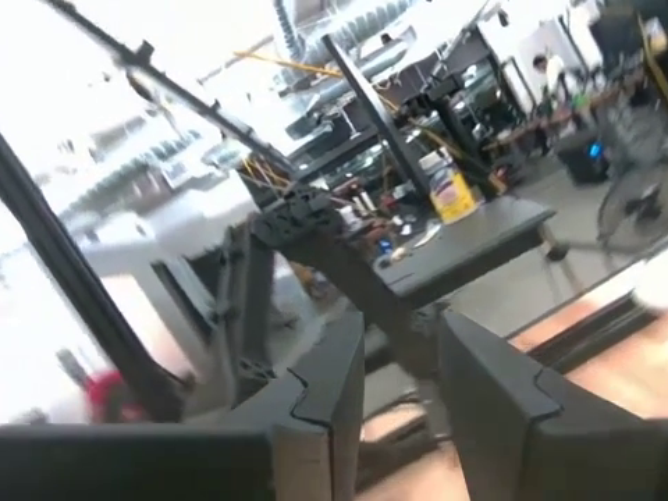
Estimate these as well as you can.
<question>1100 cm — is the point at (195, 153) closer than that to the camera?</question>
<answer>yes</answer>
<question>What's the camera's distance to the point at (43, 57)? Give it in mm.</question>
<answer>About 3175 mm from the camera.</answer>
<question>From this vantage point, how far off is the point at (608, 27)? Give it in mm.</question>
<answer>Maybe 4105 mm.</answer>
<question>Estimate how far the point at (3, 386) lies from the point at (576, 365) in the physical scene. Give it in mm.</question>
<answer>5635 mm or so.</answer>
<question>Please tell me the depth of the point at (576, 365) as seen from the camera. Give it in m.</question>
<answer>0.609 m or so.</answer>
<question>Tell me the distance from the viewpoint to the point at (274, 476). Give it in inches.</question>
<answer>Depth: 1.4 in.</answer>
